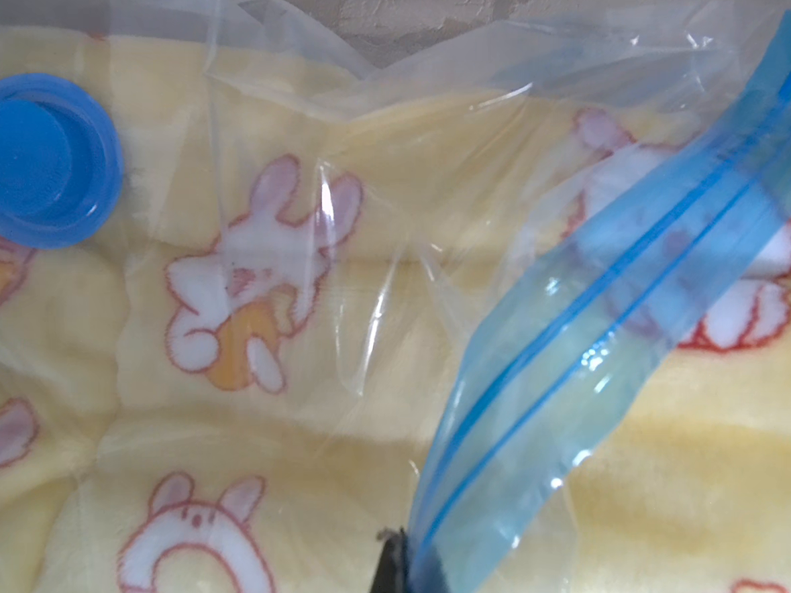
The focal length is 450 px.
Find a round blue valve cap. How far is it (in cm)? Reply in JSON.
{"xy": [36, 156], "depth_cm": 16.7}
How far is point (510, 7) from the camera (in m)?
0.26
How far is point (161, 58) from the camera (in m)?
0.20
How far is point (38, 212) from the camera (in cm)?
16.7
